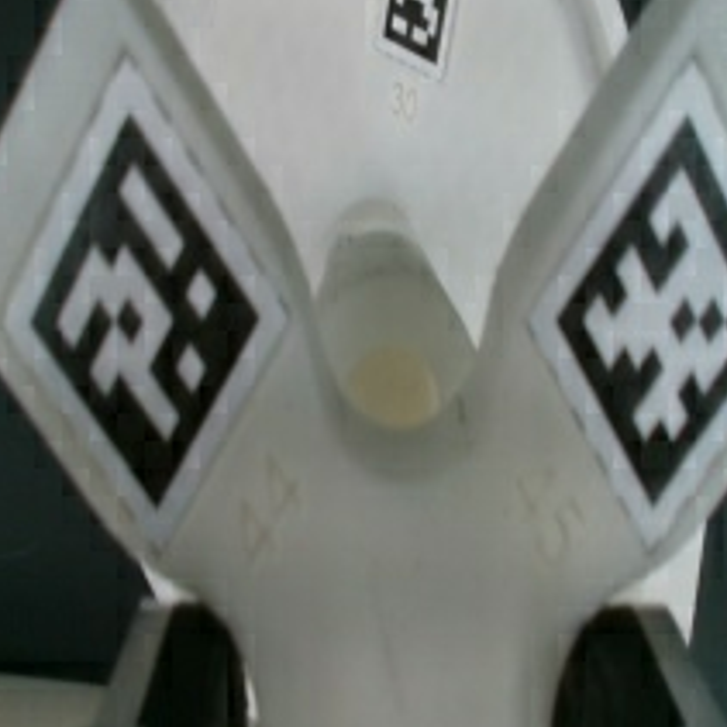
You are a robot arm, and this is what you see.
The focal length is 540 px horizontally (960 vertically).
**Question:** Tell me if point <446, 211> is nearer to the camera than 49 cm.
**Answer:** Yes.

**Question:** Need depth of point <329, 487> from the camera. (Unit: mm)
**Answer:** 71 mm.

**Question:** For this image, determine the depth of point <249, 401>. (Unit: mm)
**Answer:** 67 mm.

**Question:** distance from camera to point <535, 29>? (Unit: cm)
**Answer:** 19.7 cm.

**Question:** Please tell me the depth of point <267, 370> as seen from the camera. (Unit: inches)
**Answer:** 2.6 in.

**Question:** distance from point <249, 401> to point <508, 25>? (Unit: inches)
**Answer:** 6.4 in.

